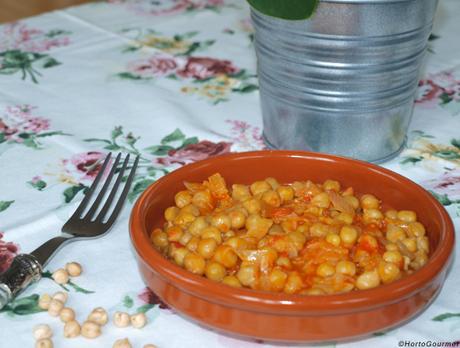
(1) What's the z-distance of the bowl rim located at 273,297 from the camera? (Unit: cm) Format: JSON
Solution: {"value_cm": 55.1}
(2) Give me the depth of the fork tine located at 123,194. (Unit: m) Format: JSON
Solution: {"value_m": 0.692}
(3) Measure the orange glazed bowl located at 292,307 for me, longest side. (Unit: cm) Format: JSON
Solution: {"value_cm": 15.2}
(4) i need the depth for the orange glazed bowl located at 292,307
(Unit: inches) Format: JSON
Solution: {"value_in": 21.6}
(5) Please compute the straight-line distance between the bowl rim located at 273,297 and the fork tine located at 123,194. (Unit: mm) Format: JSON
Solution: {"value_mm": 169}
